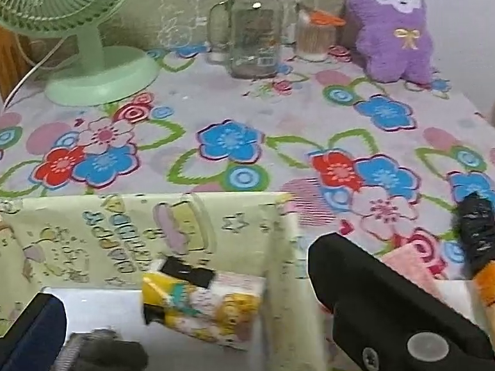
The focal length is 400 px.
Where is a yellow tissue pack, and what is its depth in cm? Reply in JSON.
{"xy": [203, 304], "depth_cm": 22.1}
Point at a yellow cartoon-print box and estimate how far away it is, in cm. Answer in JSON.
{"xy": [297, 317], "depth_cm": 17.5}
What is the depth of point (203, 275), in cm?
23.0
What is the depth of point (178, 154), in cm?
41.5
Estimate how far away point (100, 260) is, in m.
0.25
